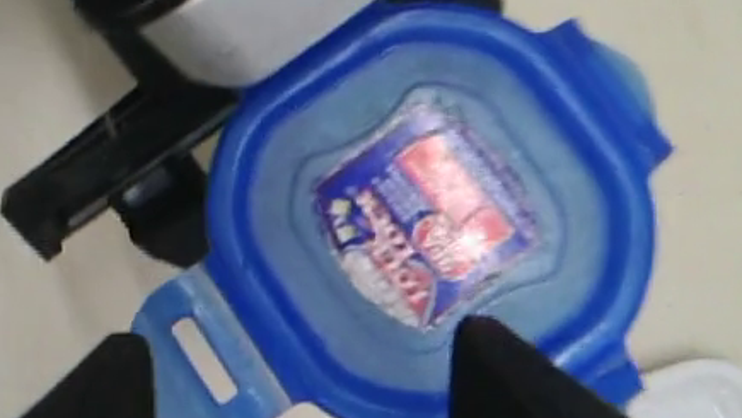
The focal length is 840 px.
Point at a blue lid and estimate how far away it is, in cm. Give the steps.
Pixel: (446, 166)
Edges: (209, 221), (654, 225)
Apparent size = √((654 − 209)² + (225 − 221)²) = 445 px
Physical size ≈ 9.1 cm
Distance = focal length × physical size ÷ apparent size = 840 × 9.1 ÷ 445 = 17.2 cm
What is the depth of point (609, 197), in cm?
17.4
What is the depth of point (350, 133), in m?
0.177
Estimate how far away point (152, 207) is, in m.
0.213
